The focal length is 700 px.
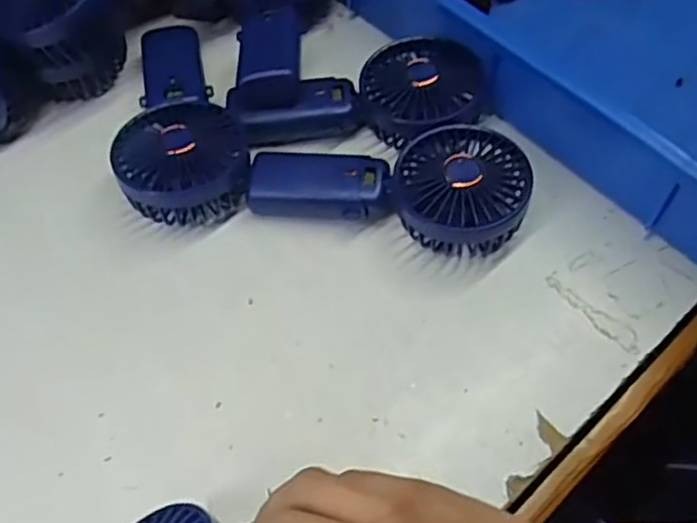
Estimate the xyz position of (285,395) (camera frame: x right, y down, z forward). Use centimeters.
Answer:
(-3.7, 7.8, 41.2)

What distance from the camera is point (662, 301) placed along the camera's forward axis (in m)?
0.442

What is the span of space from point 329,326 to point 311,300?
0.071 feet

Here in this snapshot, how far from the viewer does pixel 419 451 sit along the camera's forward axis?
392 millimetres

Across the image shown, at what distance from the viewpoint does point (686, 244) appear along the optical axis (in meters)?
0.449

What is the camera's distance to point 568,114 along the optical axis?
0.459 metres

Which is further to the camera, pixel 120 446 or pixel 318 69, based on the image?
pixel 318 69

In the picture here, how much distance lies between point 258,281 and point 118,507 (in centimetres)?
15.5

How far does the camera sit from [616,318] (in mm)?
437

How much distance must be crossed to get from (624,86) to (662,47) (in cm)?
5.5

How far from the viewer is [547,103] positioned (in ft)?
1.539

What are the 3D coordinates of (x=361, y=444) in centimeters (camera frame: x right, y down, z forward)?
(0.7, 10.3, 39.3)

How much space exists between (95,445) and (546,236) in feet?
1.017

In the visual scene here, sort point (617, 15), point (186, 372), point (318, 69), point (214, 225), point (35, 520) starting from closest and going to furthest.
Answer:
point (35, 520)
point (186, 372)
point (214, 225)
point (318, 69)
point (617, 15)

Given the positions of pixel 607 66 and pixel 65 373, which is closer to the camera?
pixel 65 373

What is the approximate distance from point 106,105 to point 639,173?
1.269 feet

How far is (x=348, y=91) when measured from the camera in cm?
50.9

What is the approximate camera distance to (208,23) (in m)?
0.592

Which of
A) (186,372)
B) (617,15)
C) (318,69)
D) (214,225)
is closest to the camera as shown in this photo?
(186,372)

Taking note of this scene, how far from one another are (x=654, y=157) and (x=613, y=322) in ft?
0.342

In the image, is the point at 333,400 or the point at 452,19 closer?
the point at 333,400

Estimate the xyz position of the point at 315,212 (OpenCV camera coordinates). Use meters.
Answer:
(-0.022, -0.033, 0.476)

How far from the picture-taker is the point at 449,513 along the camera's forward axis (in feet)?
0.838
